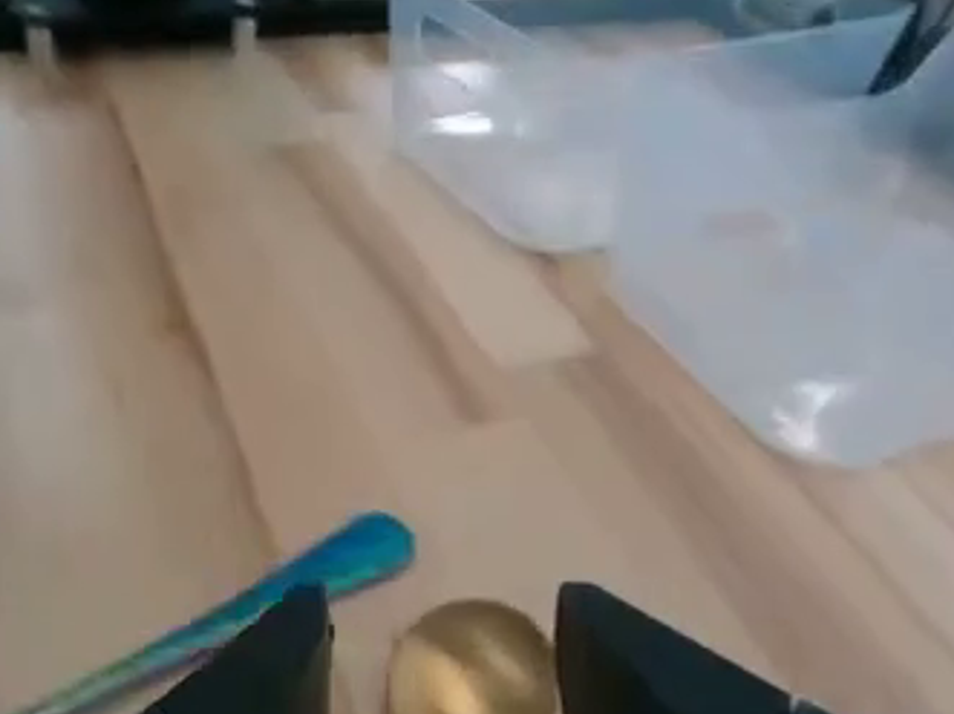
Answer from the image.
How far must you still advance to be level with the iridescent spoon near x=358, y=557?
Close to 13.1 cm.
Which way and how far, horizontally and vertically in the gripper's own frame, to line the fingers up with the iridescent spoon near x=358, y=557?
The gripper should go 1.4 cm to the left and 5.8 cm down.
